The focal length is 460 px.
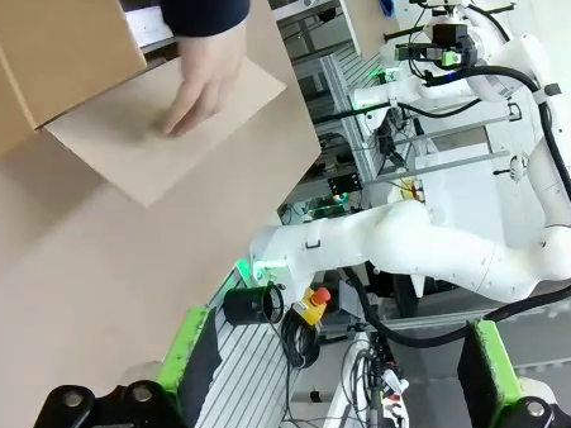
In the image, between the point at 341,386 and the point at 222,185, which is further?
the point at 341,386

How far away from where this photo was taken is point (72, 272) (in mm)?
480

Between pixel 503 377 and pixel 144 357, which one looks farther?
pixel 144 357

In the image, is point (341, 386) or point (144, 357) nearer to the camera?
point (144, 357)

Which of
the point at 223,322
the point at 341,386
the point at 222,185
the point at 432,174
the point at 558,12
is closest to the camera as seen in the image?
the point at 222,185

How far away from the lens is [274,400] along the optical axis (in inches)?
39.70

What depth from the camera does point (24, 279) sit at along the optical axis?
42.2 cm

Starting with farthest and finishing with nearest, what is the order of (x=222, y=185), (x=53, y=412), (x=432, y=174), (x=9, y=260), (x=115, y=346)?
(x=432, y=174), (x=222, y=185), (x=115, y=346), (x=9, y=260), (x=53, y=412)

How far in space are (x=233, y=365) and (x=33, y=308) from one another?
557 mm

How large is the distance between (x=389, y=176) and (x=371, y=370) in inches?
38.36

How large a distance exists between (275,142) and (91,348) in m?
0.590

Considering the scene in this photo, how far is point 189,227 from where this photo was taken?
2.203 ft

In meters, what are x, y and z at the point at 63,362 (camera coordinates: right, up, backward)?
(-0.242, -0.161, -0.442)

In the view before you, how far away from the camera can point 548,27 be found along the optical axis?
2.562 m

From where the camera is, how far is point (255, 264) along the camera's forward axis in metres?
0.996

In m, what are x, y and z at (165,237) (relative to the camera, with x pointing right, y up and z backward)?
(-0.168, -0.033, -0.625)

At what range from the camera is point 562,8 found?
2.460 m

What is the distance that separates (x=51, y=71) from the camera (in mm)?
367

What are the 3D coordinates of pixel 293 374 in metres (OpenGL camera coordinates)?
(0.016, -0.400, -1.100)

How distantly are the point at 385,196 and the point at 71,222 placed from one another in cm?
167.1

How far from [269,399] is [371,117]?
1.327 m

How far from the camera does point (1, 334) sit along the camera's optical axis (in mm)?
384

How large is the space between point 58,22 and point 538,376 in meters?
3.046
